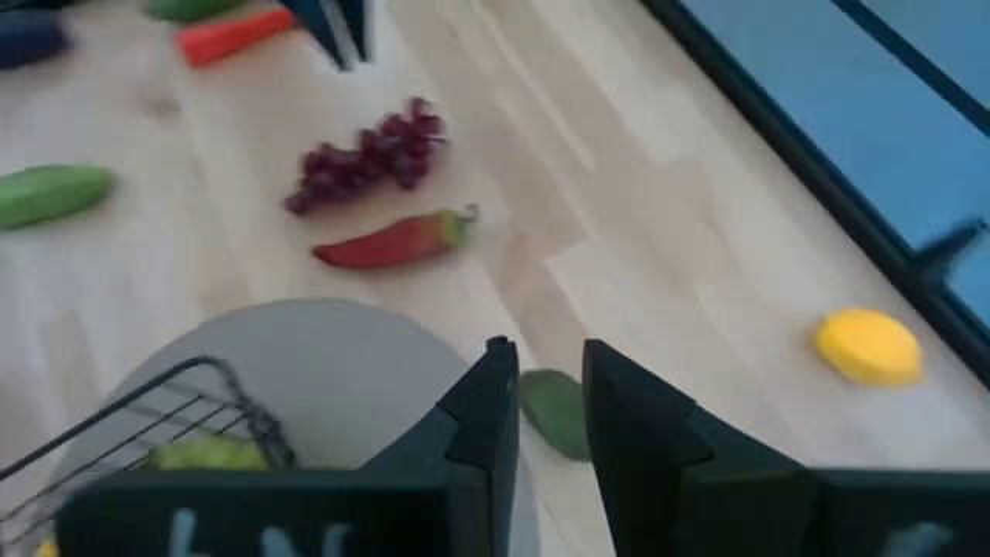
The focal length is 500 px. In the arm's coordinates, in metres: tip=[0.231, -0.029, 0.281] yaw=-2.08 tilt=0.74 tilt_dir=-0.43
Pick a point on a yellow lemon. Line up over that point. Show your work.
Yellow lemon: pixel (868, 345)
Where the gripper would land: (534, 439)
Gap right in the picture ≈ 0.242 m
Gap up in the picture ≈ 0.062 m
Picture right, in the arm's axes = (cos(yaw), sin(yaw)) = (cos(-2.08), sin(-2.08)) = (-0.487, -0.873)
Picture up, in the arm's axes = (-sin(yaw), cos(yaw)) = (0.873, -0.487)
Move = gap right × picture right + gap up × picture up = 0.242 × (-0.487, -0.873) + 0.062 × (0.873, -0.487) = (-0.064, -0.241) m
Target = tip + move = (0.231, -0.029) + (-0.064, -0.241) = (0.167, -0.270) m
Distance to move = √((-0.064)² + (-0.241)²) = 0.249 m
Lined up already (within 0.02 m)? 0.249 ≥ 0.02, so no
